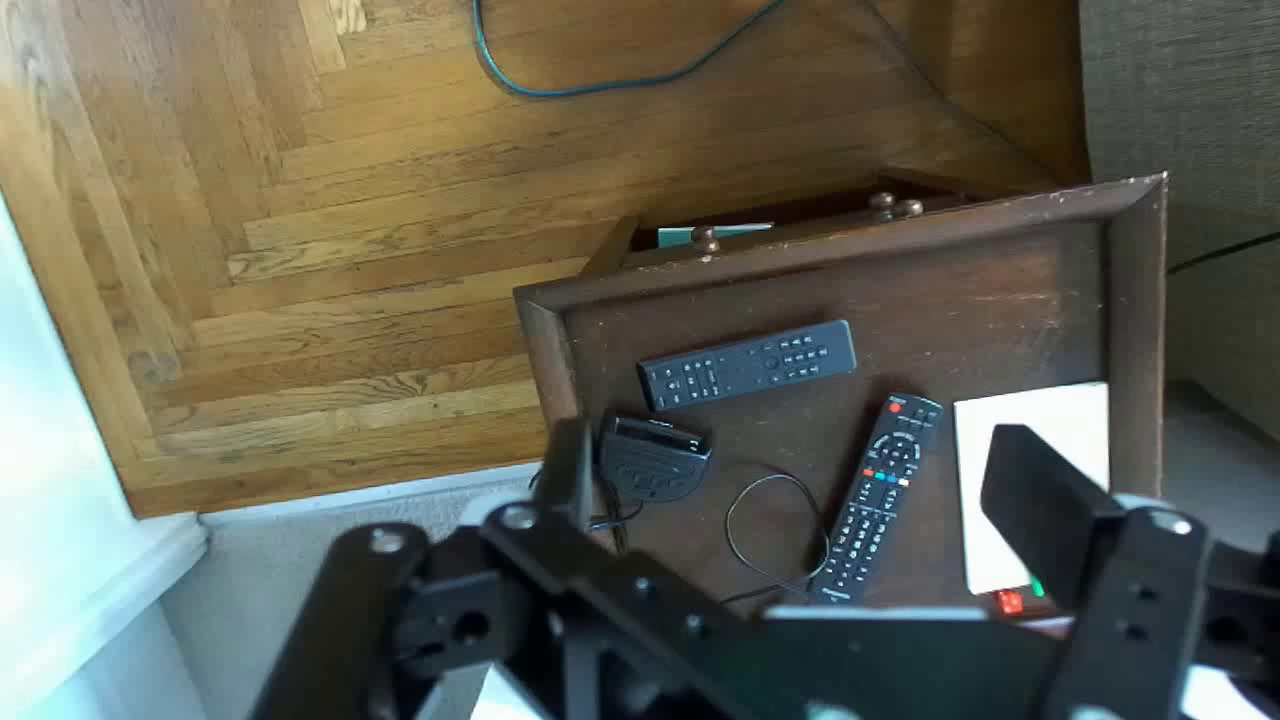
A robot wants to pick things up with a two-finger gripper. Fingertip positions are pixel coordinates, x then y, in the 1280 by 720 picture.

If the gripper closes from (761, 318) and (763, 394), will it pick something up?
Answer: Yes

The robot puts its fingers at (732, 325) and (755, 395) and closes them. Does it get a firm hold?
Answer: Yes

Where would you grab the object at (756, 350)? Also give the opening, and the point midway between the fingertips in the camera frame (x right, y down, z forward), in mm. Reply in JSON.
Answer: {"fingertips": [[733, 326], [750, 396]], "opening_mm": 66, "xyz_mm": [83, -1, 628]}

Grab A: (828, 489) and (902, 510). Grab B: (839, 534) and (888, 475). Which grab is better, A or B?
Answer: A

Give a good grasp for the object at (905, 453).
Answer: [[814, 504], [915, 494]]

